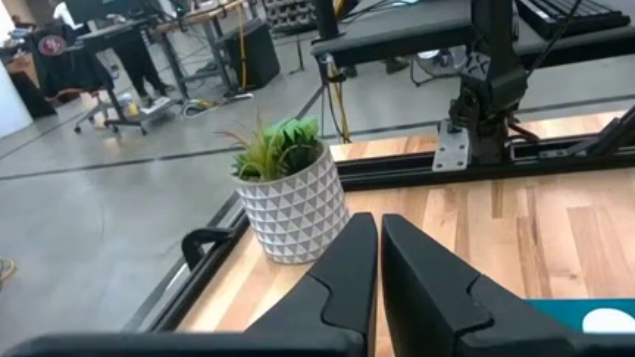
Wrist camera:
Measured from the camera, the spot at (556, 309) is 45.4 cm away.
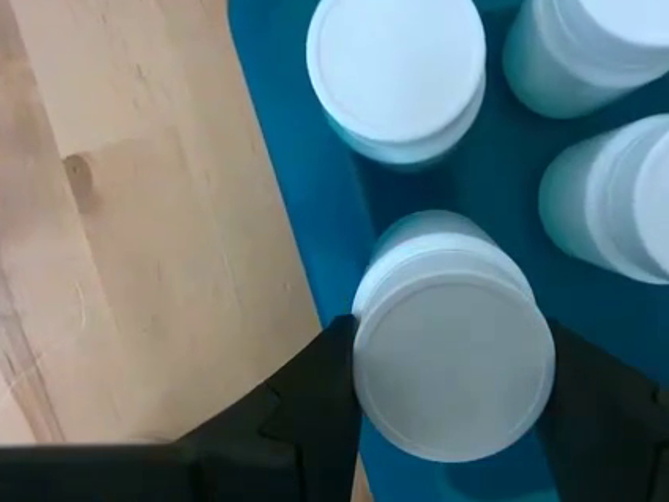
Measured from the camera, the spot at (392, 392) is 9.4 cm away.
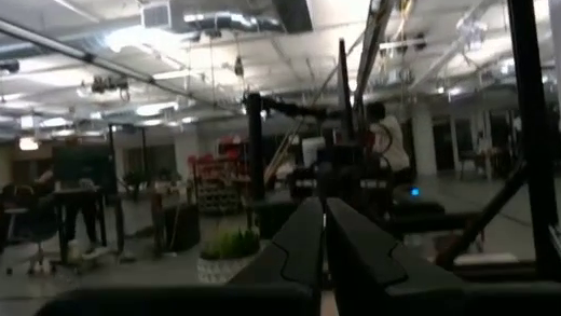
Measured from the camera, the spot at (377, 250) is 7.0 cm away.
